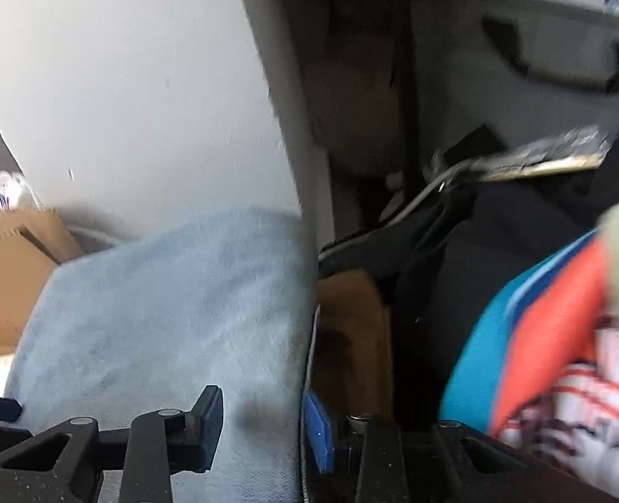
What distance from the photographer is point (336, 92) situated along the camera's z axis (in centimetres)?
53.4

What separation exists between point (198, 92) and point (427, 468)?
0.264 m

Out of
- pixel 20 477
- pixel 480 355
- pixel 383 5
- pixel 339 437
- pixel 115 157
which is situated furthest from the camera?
pixel 383 5

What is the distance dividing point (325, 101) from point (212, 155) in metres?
0.302

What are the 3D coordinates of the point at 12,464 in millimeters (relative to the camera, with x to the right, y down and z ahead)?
(-58, 41, 55)

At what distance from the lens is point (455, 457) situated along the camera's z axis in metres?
0.069

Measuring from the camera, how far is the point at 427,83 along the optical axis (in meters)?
0.414

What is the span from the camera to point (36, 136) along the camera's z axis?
0.276 metres

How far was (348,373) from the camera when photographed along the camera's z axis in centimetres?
24.4

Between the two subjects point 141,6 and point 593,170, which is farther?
point 593,170

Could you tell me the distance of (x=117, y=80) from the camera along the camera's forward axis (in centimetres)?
25.0

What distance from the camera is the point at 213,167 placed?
0.300 metres

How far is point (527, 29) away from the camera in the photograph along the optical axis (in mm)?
311

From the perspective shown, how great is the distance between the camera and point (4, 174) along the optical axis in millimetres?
377

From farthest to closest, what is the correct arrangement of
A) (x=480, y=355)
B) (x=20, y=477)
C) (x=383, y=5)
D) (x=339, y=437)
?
(x=383, y=5)
(x=480, y=355)
(x=339, y=437)
(x=20, y=477)

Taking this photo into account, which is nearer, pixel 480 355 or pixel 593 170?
pixel 480 355

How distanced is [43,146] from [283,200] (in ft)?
0.701

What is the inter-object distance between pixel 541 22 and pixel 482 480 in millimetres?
413

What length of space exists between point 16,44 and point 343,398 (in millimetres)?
351

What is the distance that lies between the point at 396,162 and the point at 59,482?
1.772 feet

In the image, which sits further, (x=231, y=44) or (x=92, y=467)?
(x=231, y=44)

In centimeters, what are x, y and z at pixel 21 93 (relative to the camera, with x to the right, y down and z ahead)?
(-22.6, -13.7, 24.7)

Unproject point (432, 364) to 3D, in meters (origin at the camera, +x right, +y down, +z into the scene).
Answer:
(0.089, 0.078, 0.269)
